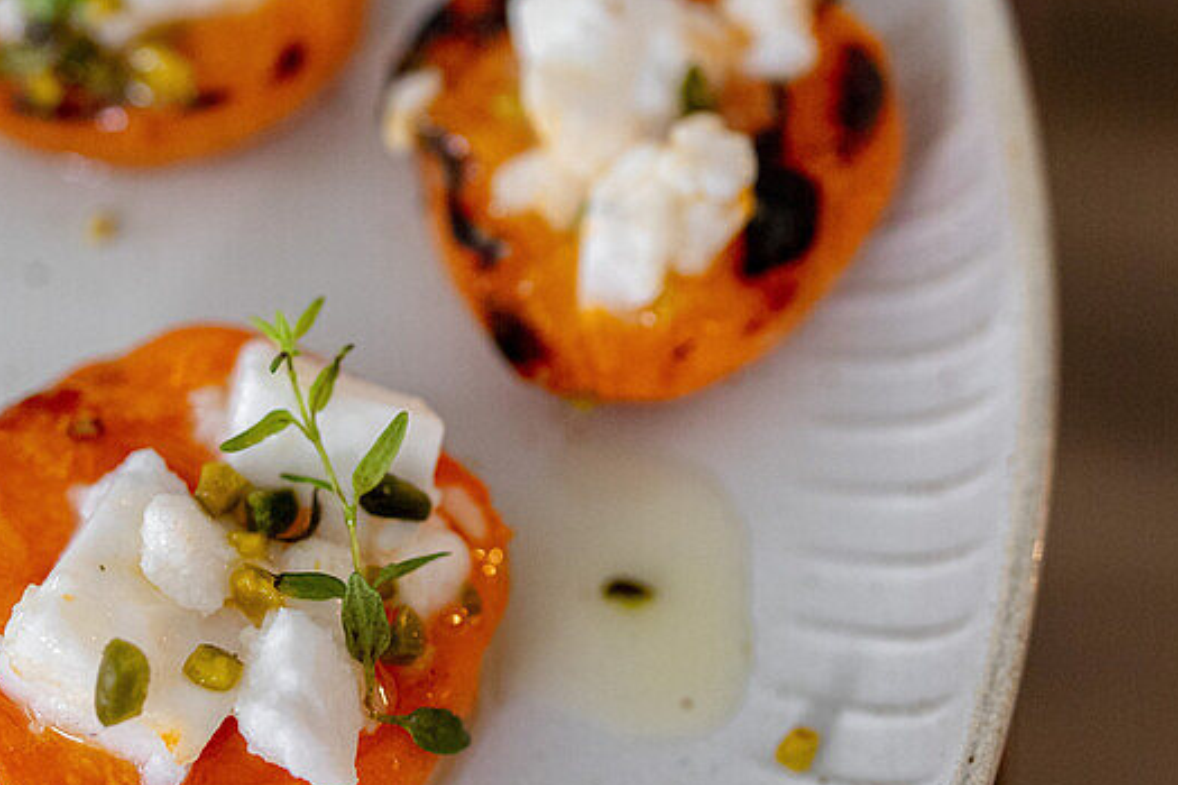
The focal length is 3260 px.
1. please estimate depth for the fresh thyme sprig located at (348, 501)
Measure in cm. Use a full sentence.
The distance from the camera to the fresh thyme sprig located at (348, 501) comes out to 24.3cm.
2. For the log: distance between the fresh thyme sprig located at (348, 501) and the point at (483, 416), in cm? Use a full sentence.
As the crow flies, the fresh thyme sprig located at (348, 501) to the point at (483, 416) is 3.0cm.
3. Any idea how far the point at (568, 99) is from the point at (952, 364), in cm? Use a full sentence.
The straight-line distance between the point at (568, 99) and the point at (952, 364) is 3.9cm.
4. Need depth of the point at (952, 364) from the camera. Measure in cm. Use a full sentence.
The point at (952, 364) sits 26.9cm from the camera.
